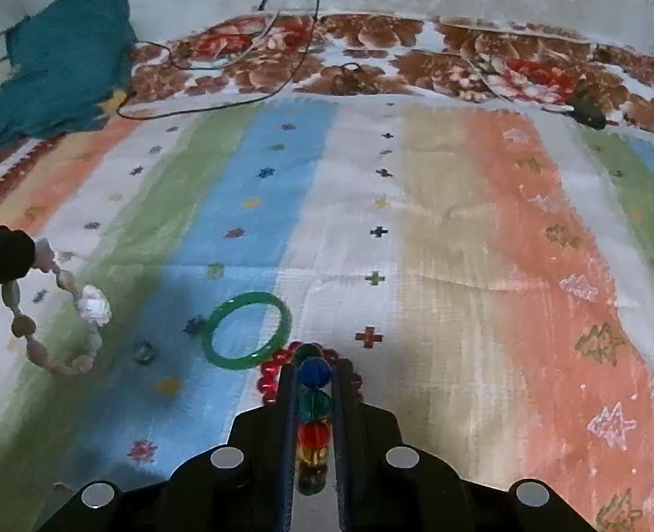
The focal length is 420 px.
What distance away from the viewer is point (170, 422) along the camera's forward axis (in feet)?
0.87

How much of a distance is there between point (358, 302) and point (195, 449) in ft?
0.55

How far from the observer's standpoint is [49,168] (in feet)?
1.88

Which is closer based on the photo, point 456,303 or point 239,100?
point 456,303

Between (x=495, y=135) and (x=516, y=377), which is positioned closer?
(x=516, y=377)

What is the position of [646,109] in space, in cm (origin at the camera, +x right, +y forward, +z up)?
(62.1, 59.4, 31.0)

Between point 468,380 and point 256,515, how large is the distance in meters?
0.24

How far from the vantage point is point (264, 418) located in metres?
0.09

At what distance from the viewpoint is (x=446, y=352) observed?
0.29 metres

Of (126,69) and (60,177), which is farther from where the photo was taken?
(126,69)

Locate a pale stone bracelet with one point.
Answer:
[58,321]

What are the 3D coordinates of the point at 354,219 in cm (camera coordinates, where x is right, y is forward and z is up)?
(2.7, 40.9, 4.5)

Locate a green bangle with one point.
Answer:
(248,336)

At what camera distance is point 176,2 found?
2.790 feet

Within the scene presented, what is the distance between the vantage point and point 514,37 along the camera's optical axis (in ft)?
2.40

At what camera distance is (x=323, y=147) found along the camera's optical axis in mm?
526

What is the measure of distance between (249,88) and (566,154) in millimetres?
546

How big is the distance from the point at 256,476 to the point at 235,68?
2.763 ft

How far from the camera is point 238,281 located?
0.36 m
